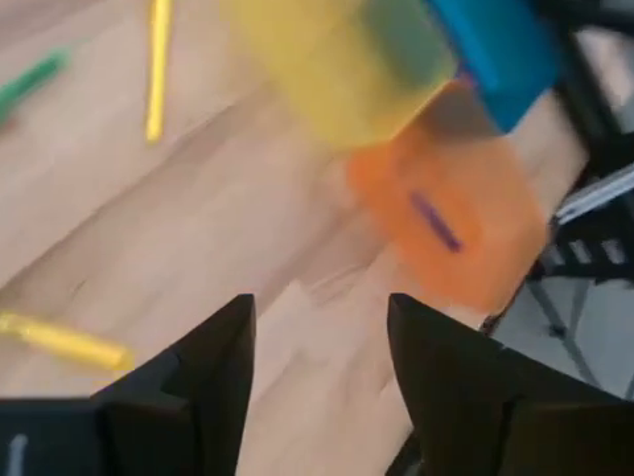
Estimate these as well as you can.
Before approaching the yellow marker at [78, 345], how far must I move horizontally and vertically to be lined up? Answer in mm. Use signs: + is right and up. (-145, -102)
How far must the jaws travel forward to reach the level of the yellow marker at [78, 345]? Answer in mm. 140
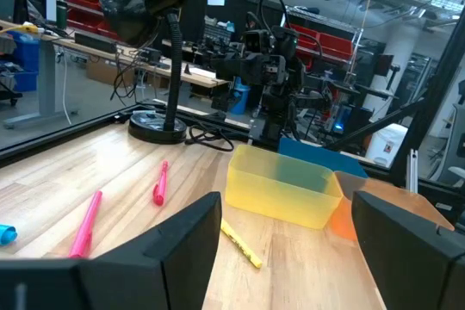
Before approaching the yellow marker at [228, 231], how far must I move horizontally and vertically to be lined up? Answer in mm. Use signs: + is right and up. (-59, -166)
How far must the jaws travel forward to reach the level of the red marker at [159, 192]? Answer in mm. 271
